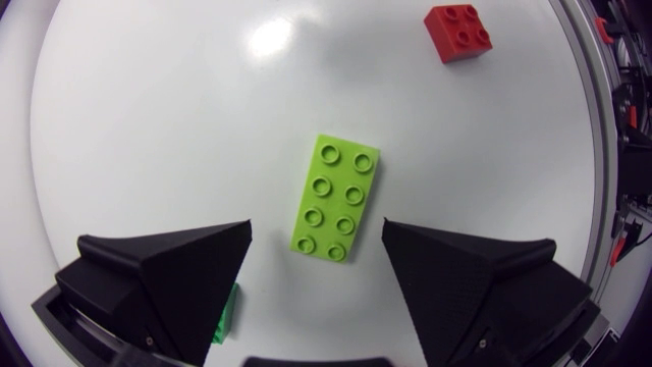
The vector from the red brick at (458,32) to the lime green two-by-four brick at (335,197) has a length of 12cm.
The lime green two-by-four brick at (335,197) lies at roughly 12cm from the camera.
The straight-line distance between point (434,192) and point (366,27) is 11cm.
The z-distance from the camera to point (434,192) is 12cm.
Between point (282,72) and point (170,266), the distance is 11cm.
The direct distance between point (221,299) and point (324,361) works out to 14cm.
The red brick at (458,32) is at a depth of 9cm.
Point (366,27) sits 12cm from the camera.
